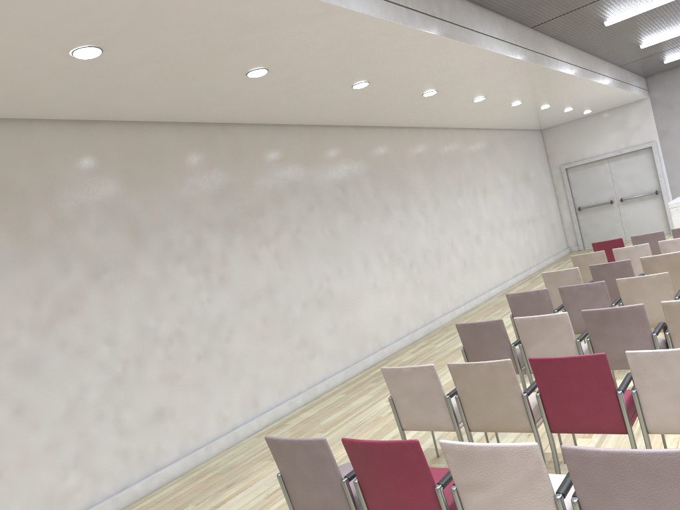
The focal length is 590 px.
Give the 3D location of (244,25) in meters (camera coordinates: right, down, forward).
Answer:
(-0.68, -1.64, 4.21)

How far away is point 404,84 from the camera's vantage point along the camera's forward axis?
7.16 metres

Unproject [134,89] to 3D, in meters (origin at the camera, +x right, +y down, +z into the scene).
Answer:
(-1.74, -1.41, 5.00)

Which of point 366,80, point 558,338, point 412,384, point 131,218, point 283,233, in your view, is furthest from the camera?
point 283,233

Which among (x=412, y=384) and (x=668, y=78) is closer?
(x=412, y=384)

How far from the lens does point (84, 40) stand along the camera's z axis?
12.6 ft

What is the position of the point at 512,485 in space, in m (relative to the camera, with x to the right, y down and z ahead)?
(0.72, 0.96, 2.45)

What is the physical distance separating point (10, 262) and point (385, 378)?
3.20 m

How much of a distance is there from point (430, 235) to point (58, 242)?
667 centimetres

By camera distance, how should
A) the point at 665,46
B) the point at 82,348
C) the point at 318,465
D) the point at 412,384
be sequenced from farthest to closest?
the point at 665,46
the point at 82,348
the point at 412,384
the point at 318,465

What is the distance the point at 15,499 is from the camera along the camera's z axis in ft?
15.0

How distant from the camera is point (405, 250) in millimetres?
9706

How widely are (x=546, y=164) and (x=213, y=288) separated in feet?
41.0

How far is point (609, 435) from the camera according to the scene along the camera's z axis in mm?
4317

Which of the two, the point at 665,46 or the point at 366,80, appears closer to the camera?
the point at 366,80

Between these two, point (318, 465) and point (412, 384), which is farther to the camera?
point (412, 384)

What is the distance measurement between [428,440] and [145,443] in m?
2.62

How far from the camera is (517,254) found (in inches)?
531

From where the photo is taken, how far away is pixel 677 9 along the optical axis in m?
8.73

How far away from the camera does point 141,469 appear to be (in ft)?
17.8

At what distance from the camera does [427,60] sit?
632 centimetres

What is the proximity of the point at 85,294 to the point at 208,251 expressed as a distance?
1.50 meters

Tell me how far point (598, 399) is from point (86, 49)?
392 centimetres
